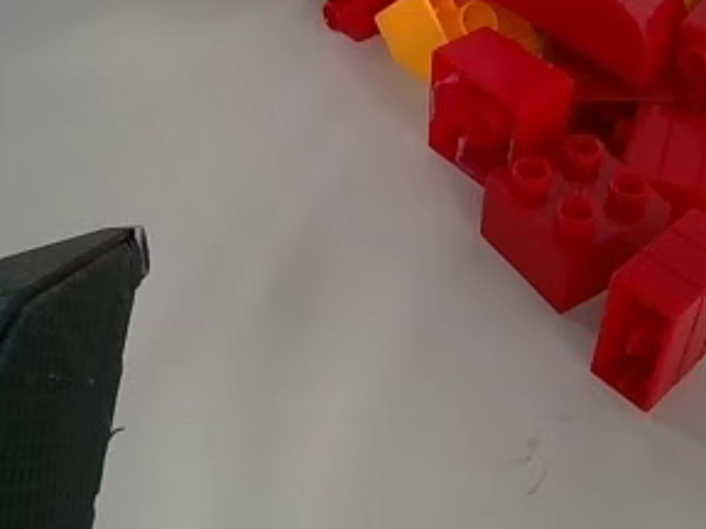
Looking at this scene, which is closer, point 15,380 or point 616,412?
point 15,380

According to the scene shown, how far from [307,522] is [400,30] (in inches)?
5.59

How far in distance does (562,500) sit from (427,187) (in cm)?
9.0

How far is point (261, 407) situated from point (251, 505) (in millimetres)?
22

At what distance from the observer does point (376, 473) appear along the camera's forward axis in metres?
0.196

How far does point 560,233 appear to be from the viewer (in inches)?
8.12

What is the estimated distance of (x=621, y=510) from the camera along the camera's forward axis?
0.620 feet

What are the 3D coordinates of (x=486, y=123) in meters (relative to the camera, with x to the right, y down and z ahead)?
(0.032, -0.034, 0.229)

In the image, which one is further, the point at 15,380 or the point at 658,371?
the point at 658,371

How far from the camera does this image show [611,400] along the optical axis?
20.5 cm

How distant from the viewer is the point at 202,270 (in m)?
0.234

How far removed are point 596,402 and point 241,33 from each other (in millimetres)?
160

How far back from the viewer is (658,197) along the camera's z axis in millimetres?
210

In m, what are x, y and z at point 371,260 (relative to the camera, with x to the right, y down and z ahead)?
(0.005, -0.001, 0.233)

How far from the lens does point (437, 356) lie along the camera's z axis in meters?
0.214

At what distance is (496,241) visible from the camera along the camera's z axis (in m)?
0.230

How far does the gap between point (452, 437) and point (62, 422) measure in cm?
12.8

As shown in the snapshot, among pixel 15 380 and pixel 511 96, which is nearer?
pixel 15 380

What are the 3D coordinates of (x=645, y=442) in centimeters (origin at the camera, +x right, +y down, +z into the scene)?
(6.0, 3.6, 19.8)

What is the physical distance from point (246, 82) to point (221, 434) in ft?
0.379

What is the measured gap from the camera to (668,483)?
0.629 feet
